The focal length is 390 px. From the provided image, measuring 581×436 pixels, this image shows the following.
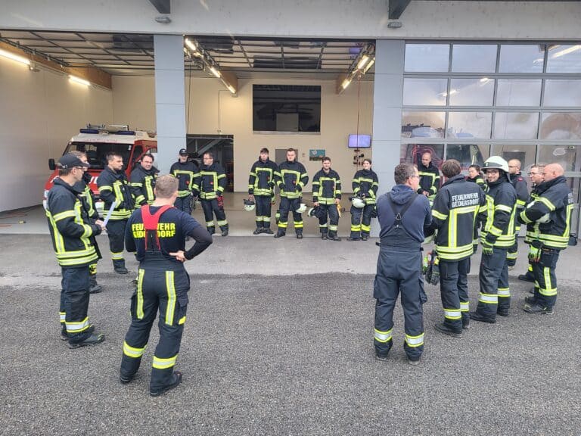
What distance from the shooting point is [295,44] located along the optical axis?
1119 cm

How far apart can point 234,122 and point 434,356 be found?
16.2 meters

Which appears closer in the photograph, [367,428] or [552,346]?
[367,428]

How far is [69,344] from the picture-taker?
12.9 ft

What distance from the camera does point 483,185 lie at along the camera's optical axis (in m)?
6.86

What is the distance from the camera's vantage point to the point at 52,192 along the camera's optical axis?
12.4 ft

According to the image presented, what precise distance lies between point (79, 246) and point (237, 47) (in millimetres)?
9408

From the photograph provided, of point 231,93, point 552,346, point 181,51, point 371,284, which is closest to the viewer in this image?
point 552,346

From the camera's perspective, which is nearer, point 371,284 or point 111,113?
point 371,284

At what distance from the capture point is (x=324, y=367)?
357cm

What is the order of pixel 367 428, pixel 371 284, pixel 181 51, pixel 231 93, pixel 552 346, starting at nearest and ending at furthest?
pixel 367 428
pixel 552 346
pixel 371 284
pixel 181 51
pixel 231 93

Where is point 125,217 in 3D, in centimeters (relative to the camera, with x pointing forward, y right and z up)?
(632, -269, 1)

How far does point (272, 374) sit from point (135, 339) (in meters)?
1.20

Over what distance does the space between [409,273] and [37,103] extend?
14749 millimetres

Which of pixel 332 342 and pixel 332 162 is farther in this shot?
pixel 332 162

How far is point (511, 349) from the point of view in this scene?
3.96m

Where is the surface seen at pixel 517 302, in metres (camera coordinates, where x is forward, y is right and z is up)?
(5.30, 3.09, -1.15)

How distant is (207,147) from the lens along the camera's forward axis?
18.8 meters

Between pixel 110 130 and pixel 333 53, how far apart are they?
7.26 m

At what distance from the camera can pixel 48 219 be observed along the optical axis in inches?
157

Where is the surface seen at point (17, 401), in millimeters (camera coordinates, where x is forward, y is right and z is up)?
(3020, -2121, -1427)

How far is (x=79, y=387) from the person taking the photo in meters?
3.21

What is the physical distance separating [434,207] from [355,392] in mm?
2080
